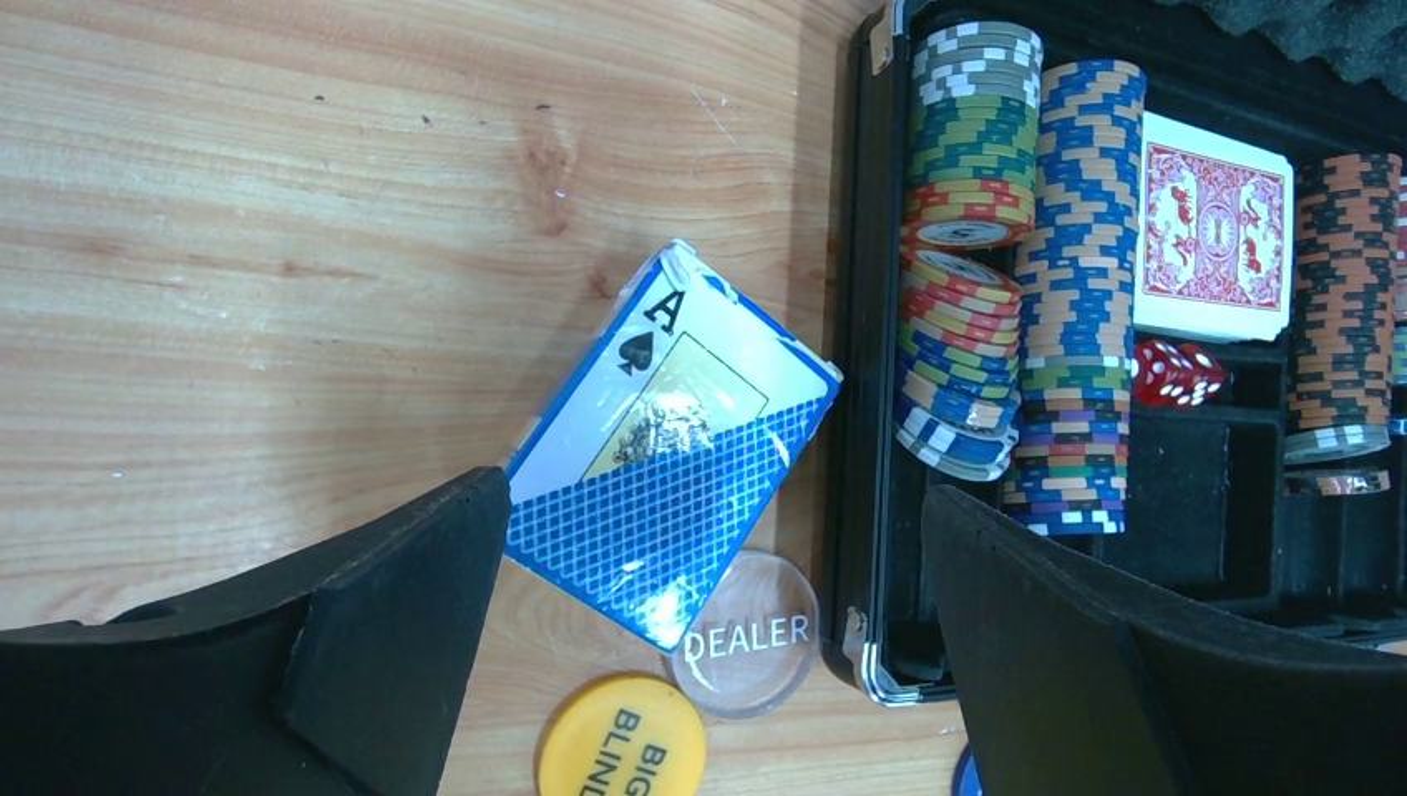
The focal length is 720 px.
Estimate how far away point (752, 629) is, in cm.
21.7
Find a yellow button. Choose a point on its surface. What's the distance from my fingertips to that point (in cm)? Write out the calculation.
Where the fingertips would meet: at (712, 494), depth ≈ 14.9 cm
Yellow button: at (623, 745), depth ≈ 20.2 cm
Ahead = object depth − fingertip depth = 20.2 − 14.9 = 5.3 cm
Right of the fingertips ≈ -2.6 cm
Down from the fingertips ≈ 7.8 cm
Total distance = √(ahead² + right² + down²) = √(5.3² + (-2.6)² + 7.8²) = 9.8 cm
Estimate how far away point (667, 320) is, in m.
0.19
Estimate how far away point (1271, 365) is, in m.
0.28
